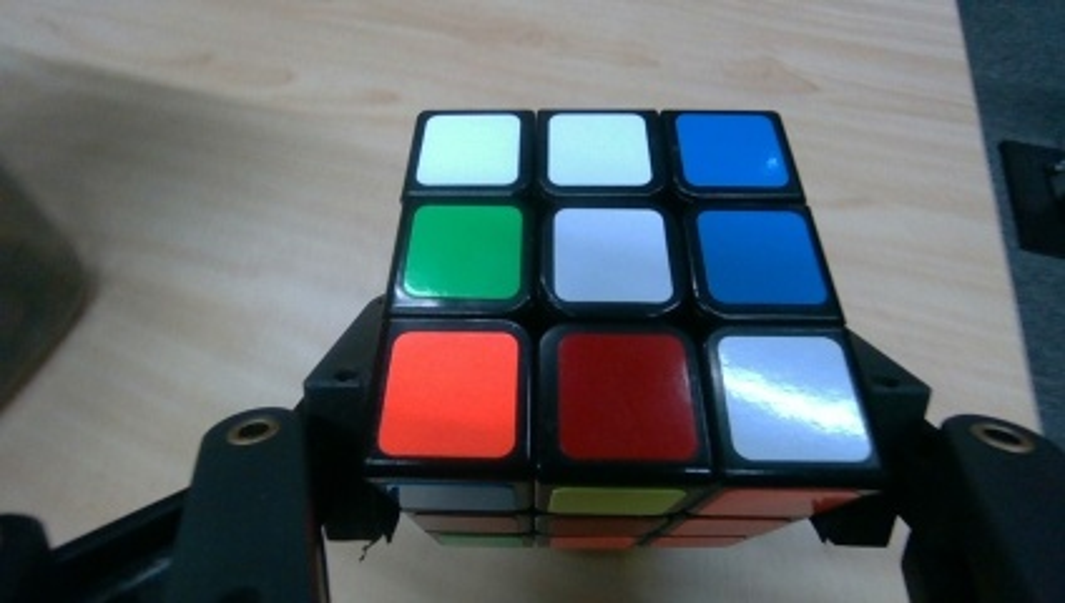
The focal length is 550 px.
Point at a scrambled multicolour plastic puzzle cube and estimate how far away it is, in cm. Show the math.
Position in the image: (616, 302)
Endpoints: (385, 329), (845, 329)
Apparent size = 845 - 385 = 460 px
Physical size ~ 5.4 cm
Depth = focal length * physical size / apparent size = 550 * 5.4 / 460 = 6.5 cm
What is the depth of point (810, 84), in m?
0.231
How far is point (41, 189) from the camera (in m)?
0.194
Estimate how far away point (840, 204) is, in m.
0.191
